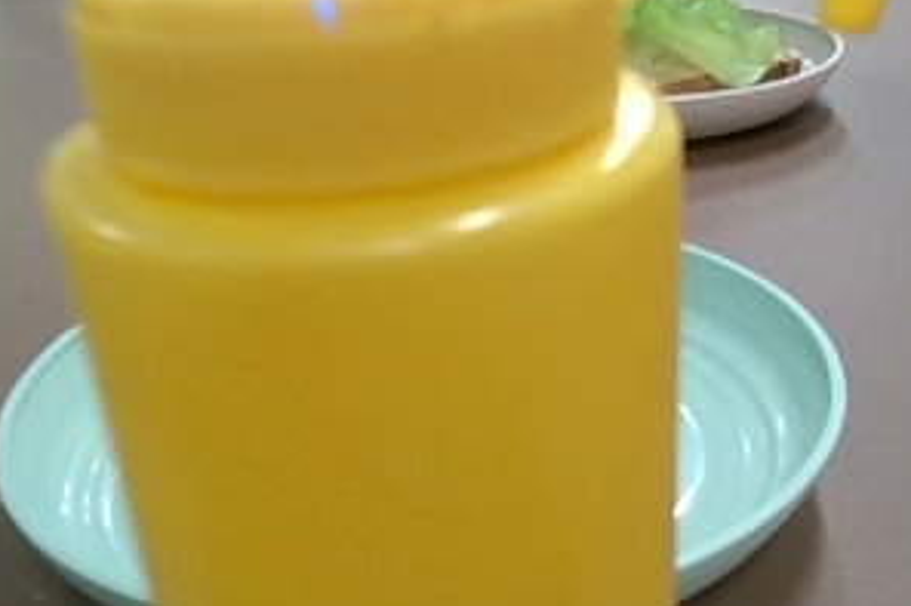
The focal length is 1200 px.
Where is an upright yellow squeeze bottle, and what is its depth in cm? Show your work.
Location: (401, 506)
Edge pixels: (96, 378), (675, 378)
Size in pixels = 675 − 96 = 579 px
Real size ≈ 4.1 cm
Depth = focal length × real size / size in pixels = 1200 × 4.1 / 579 = 8.5 cm
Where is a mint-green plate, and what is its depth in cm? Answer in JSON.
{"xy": [752, 413], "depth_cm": 29.0}
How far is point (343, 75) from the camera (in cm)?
6.7
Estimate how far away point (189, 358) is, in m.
0.07
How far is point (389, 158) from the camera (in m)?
0.07
